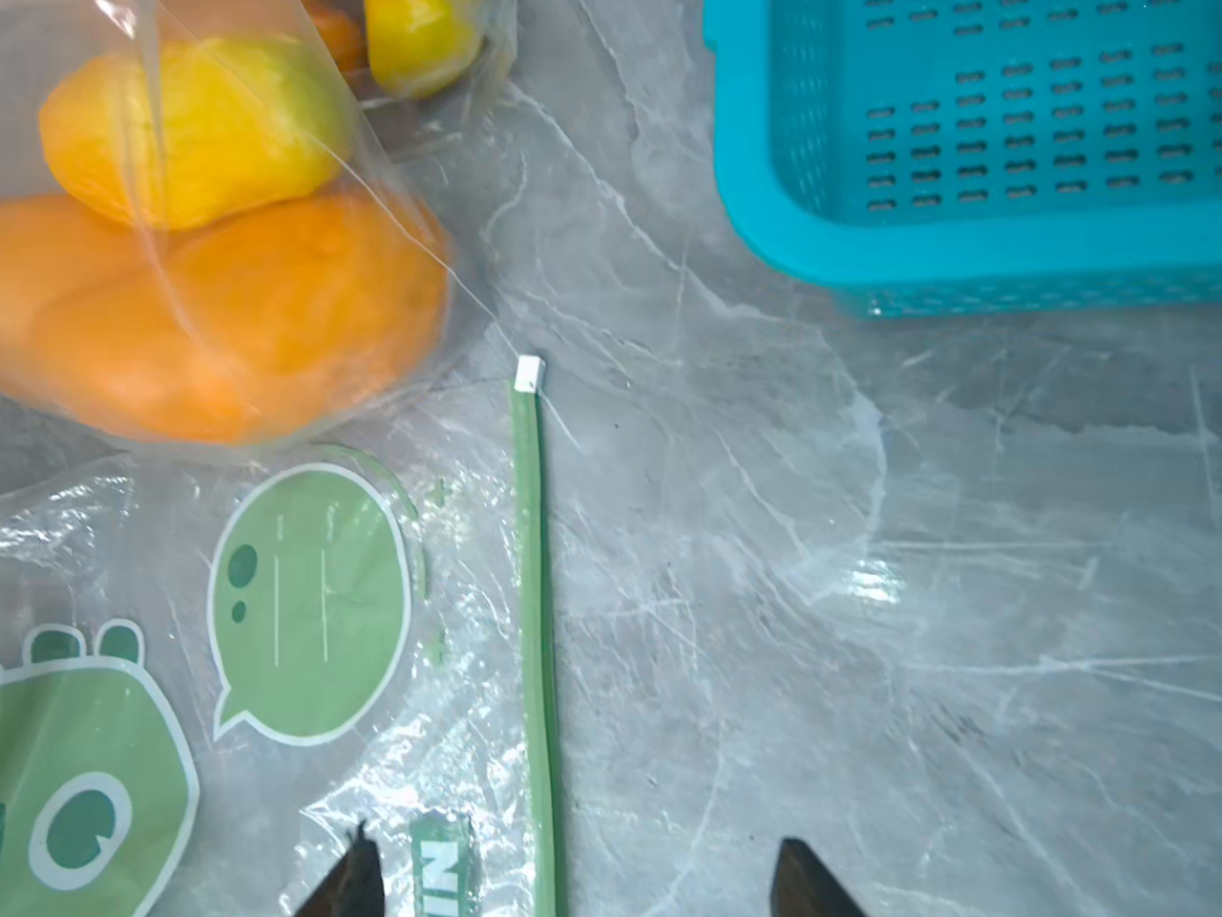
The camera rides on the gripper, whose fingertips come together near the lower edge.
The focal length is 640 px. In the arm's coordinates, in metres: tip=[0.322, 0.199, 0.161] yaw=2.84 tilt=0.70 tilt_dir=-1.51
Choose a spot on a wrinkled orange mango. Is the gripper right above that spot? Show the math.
Wrinkled orange mango: pixel (244, 328)
Where the gripper would land: (695, 734)
Error right in the picture ~ -0.143 m
Error up in the picture ~ 0.129 m
Picture right, in the arm's axes = (cos(yaw), sin(yaw)) = (cos(2.84), sin(2.84)) = (-0.955, 0.297)
Picture up, in the arm's axes = (-sin(yaw), cos(yaw)) = (-0.297, -0.955)
Move = error right * picture right + error up * picture up = -0.143 * (-0.955, 0.297) + 0.129 * (-0.297, -0.955) = (0.098, -0.166) m
New position = tip + move = (0.322, 0.199) + (0.098, -0.166) = (0.420, 0.033) m
Distance to move = sqrt(0.098**2 + (-0.166)**2) = 0.193 m
Lined up (within 0.02 m)? 0.193 >= 0.02, so no
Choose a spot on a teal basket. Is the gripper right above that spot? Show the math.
Teal basket: pixel (1027, 133)
Where the gripper would land: (695, 734)
Error right in the picture ~ 0.123 m
Error up in the picture ~ 0.200 m
Picture right, in the arm's axes = (cos(yaw), sin(yaw)) = (cos(2.84), sin(2.84)) = (-0.955, 0.297)
Picture up, in the arm's axes = (-sin(yaw), cos(yaw)) = (-0.297, -0.955)
Move = error right * picture right + error up * picture up = 0.123 * (-0.955, 0.297) + 0.200 * (-0.297, -0.955) = (-0.177, -0.154) m
New position = tip + move = (0.322, 0.199) + (-0.177, -0.154) = (0.145, 0.045) m
Distance to move = sqrt((-0.177)**2 + (-0.154)**2) = 0.235 m
Lined up (within 0.02 m)? 0.235 >= 0.02, so no
